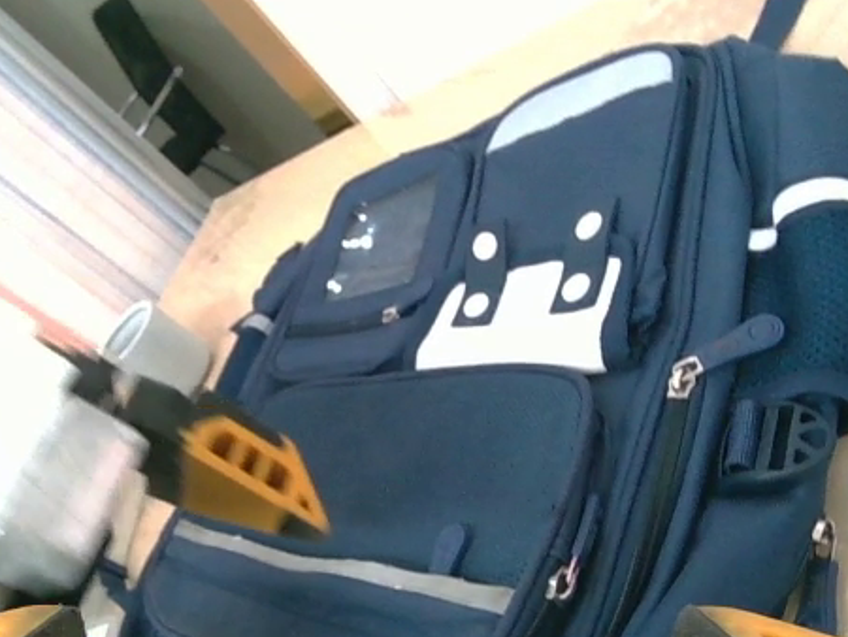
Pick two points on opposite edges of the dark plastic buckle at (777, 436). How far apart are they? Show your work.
Actual size ≈ 2.8 cm
Opposite edges: (777, 404), (777, 489)
Size in the image = 489 − 404 = 85 px
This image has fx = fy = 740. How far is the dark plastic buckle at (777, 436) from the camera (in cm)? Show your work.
Depth = focal length × actual size / size in the image = 740 × 2.8 / 85 = 24.4 cm
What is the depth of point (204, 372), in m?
0.658
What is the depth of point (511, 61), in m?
0.618
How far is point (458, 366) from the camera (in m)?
0.320
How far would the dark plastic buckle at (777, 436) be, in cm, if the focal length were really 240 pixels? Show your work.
Depth = focal length × actual size / size in the image = 240 × 2.8 / 85 = 7.9 cm
